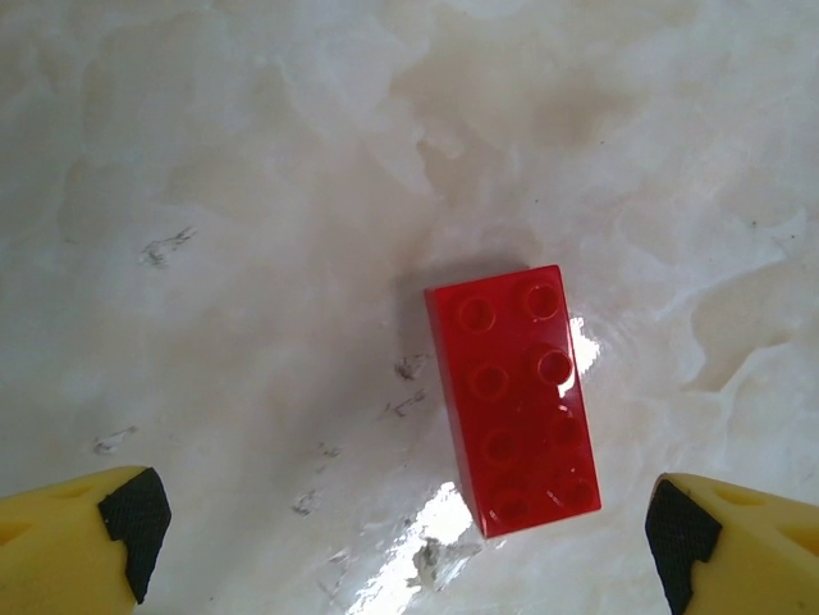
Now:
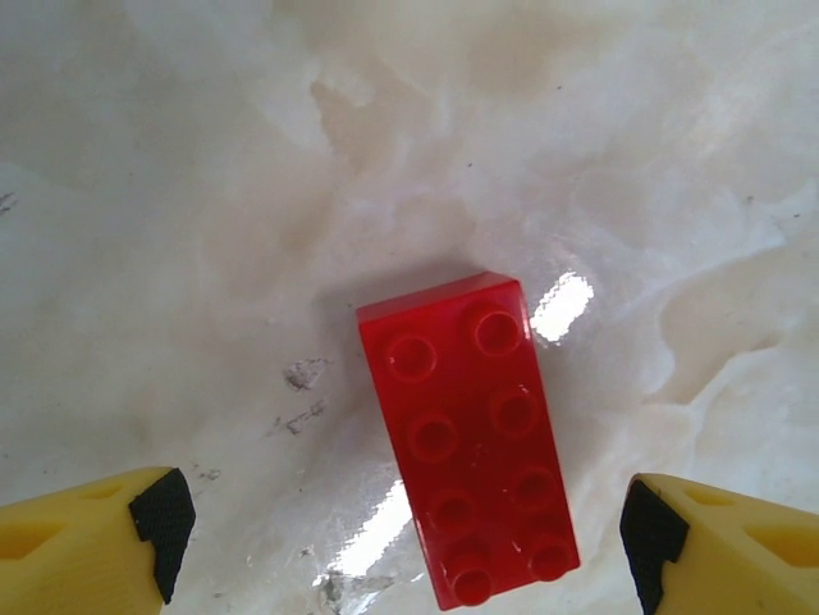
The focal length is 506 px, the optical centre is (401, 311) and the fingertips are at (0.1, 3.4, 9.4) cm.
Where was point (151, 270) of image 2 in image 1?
[293, 284]
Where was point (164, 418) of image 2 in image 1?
[298, 406]
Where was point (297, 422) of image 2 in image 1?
[403, 407]
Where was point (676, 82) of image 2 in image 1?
[690, 137]
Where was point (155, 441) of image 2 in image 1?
[290, 425]
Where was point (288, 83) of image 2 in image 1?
[400, 142]
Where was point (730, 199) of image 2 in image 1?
[738, 224]
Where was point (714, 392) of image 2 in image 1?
[740, 381]
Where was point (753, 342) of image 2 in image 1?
[768, 339]
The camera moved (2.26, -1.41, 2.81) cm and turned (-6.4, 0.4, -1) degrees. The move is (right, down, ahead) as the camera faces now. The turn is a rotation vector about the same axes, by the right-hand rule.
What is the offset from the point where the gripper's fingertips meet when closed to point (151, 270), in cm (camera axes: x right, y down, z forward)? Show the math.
In image 1: (293, 284)
Lens distortion: small
Corrected for the turn = (293, 284) rotated by (6.4, -0.4, 1) degrees = (289, 225)
Disparity in x = 289 - 151 = 138 px
Pixels from centre = 289 - 401 = -112 px
Depth = (focal length * move right - pixels from centre * move ahead) / disparity = (506 * 2.26 - (-112) * 2.81) / 138 = (1143.56 - (-314.72)) / 138 = 1458.28 / 138 = 10.6 cm
Right of the camera = (x - centre x) * depth / focal length = (151 - 401) * 10.6 / 506 = -5.2 cm
Down from the camera = (y - centre y) * depth / focal length = (270 - 311) * 10.6 / 506 = -0.9 cm
From the fingertips = (right, down, depth) - fingertips = (-5.2, -0.9, 10.6) - (0.1, 3.4, 9.4) = (-5.3, -4.3, 1.2) cm
Between the fingers? no
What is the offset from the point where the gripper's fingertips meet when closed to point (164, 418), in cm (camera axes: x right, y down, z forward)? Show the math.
In image 1: (298, 406)
Lens distortion: small
Corrected for the turn = (298, 406) rotated by (6.4, -0.4, 1) degrees = (295, 347)
Disparity in x = 295 - 164 = 131 px
Pixels from centre = 295 - 401 = -106 px
Depth = (focal length * move right - pixels from centre * move ahead) / disparity = (506 * 2.26 - (-106) * 2.81) / 131 = (1143.56 - (-297.86)) / 131 = 1441.42 / 131 = 11.0 cm
Right of the camera = (x - centre x) * depth / focal length = (164 - 401) * 11.0 / 506 = -5.2 cm
Down from the camera = (y - centre y) * depth / focal length = (418 - 311) * 11.0 / 506 = 2.3 cm
From the fingertips = (right, down, depth) - fingertips = (-5.2, 2.3, 11.0) - (0.1, 3.4, 9.4) = (-5.3, -1.1, 1.6) cm
Between the fingers? no
